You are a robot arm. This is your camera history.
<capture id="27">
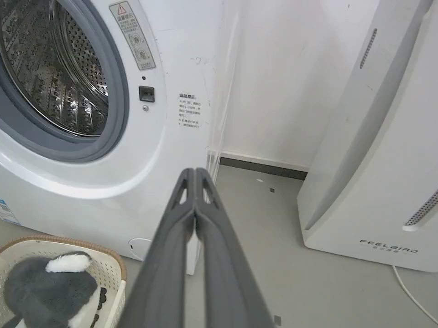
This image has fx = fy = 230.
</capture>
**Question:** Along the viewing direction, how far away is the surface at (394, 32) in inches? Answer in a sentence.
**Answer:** From the lens, the surface at (394, 32) is about 16.5 inches away.

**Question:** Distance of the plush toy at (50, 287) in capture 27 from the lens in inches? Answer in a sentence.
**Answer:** The depth at the plush toy at (50, 287) in capture 27 is 16.2 inches.

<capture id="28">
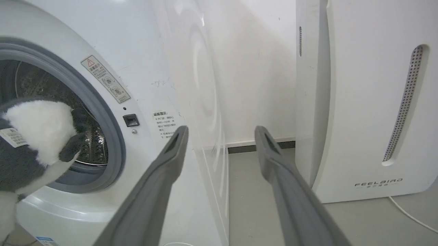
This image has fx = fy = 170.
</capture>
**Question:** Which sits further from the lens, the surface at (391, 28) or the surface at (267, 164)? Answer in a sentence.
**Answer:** Of the surface at (267, 164) and the surface at (391, 28), the one with the larger depth is the surface at (391, 28).

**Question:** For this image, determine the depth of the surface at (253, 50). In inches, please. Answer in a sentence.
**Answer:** The distance from the camera to the surface at (253, 50) is 27.2 inches.

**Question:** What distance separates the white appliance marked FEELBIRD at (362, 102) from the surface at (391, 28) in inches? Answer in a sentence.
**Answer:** Taking depth into account, the white appliance marked FEELBIRD at (362, 102) and the surface at (391, 28) are 6.1 inches apart.

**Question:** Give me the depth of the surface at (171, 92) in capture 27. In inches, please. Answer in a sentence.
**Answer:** The estimated depth of the surface at (171, 92) in capture 27 from the camera is 11.4 inches.

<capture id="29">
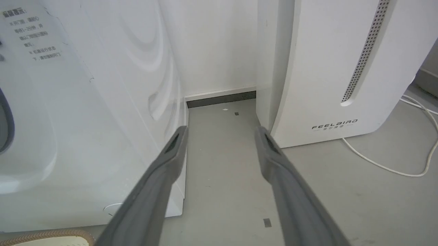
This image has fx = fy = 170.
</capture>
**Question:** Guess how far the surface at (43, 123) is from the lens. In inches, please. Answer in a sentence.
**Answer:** From the viewpoint of this photo, the surface at (43, 123) is 9.1 inches away.

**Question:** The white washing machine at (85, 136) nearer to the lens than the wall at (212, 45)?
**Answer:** yes

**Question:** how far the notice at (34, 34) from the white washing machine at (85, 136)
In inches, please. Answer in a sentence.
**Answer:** The distance of the notice at (34, 34) from the white washing machine at (85, 136) is about 5.3 inches.

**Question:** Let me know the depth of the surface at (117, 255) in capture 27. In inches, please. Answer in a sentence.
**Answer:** The surface at (117, 255) in capture 27 has a depth from the camera of 17.6 inches.

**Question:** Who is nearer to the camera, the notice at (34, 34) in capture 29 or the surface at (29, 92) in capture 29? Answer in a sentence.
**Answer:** Of the notice at (34, 34) in capture 29 and the surface at (29, 92) in capture 29, nearest the camera position is the notice at (34, 34) in capture 29.

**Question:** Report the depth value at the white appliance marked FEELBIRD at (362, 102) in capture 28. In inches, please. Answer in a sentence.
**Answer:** Measured from the camera, the white appliance marked FEELBIRD at (362, 102) in capture 28 is 15.0 inches away.

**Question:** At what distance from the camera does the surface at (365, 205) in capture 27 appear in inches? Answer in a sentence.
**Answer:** The depth of the surface at (365, 205) in capture 27 is 21.9 inches.

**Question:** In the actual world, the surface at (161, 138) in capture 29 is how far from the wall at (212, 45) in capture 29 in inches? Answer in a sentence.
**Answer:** distance from the surface at (161, 138) in capture 29 to the wall at (212, 45) in capture 29 is roughly 18.5 inches

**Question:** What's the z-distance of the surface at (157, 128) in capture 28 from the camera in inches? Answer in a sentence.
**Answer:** The distance between the camera and the surface at (157, 128) in capture 28 comes out to 10.6 inches.

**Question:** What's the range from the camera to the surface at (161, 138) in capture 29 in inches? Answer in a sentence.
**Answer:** The distance from the camera to the surface at (161, 138) in capture 29 is 14.3 inches.

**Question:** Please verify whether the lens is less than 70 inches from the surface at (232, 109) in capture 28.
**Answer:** yes

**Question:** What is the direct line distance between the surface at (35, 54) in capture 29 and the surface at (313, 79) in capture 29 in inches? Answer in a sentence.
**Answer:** A string stretched from the surface at (35, 54) in capture 29 to the surface at (313, 79) in capture 29 would measure 18.5 inches.

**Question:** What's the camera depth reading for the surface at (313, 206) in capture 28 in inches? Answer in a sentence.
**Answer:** The camera sees the surface at (313, 206) in capture 28 at a depth of 2.5 inches.

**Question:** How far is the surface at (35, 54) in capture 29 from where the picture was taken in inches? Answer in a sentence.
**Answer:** The photo places the surface at (35, 54) in capture 29 at a depth of 6.2 inches.

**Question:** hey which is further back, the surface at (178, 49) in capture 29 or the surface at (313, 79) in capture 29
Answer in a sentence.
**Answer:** Between the surface at (313, 79) in capture 29 and the surface at (178, 49) in capture 29, the one that lies farther from the camera is the surface at (178, 49) in capture 29.

